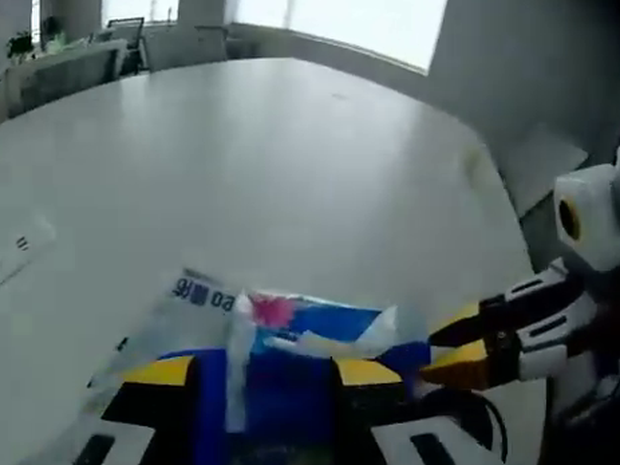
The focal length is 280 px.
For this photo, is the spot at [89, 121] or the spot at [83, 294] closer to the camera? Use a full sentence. Of the spot at [89, 121] and the spot at [83, 294], the lower depth value goes to the spot at [83, 294].
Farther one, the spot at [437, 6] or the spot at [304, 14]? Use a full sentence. Checking the spot at [437, 6] against the spot at [304, 14], the farther from the camera turns out to be the spot at [304, 14].
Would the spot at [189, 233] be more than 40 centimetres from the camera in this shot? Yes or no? no
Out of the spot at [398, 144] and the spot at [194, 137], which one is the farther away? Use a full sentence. Between the spot at [398, 144] and the spot at [194, 137], the greater distance from the camera belongs to the spot at [398, 144].
